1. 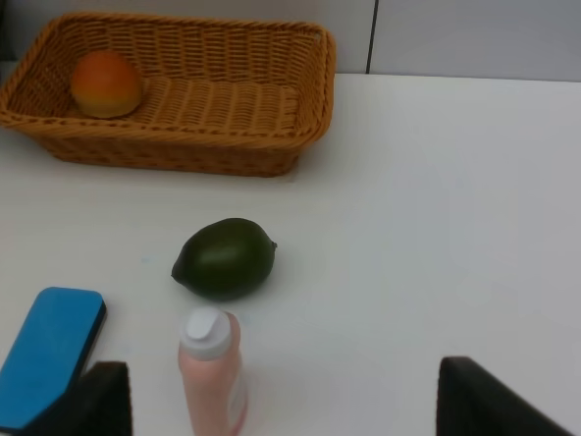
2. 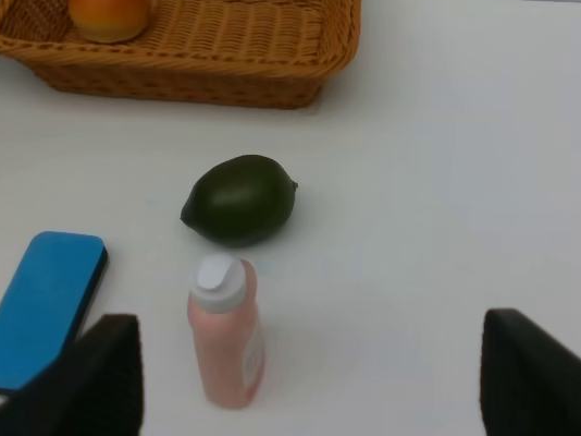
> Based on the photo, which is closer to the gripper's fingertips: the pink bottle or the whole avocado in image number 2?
The pink bottle.
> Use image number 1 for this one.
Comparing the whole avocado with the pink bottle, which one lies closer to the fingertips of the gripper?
The pink bottle.
